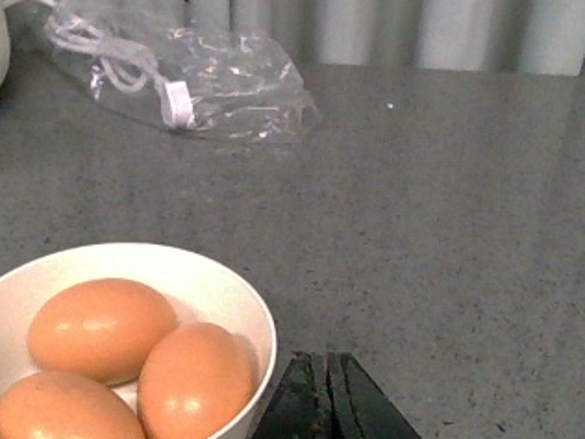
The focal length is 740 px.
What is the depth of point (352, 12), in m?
0.641
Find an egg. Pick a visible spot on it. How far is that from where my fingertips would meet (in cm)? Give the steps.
Where the fingertips would meet: pixel (303, 375), depth ≈ 10.0 cm
Egg: pixel (99, 328), depth ≈ 28.0 cm
Ahead = object depth − fingertip depth = 28.0 − 10.0 = 18.0 cm
Right of the fingertips ≈ -6.3 cm
Down from the fingertips ≈ 2.3 cm
Straight-line distance = √(ahead² + right² + down²) = √(18.0² + (-6.3)² + 2.3²) = 19.2 cm
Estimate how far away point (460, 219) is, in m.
0.430
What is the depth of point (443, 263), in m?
0.390
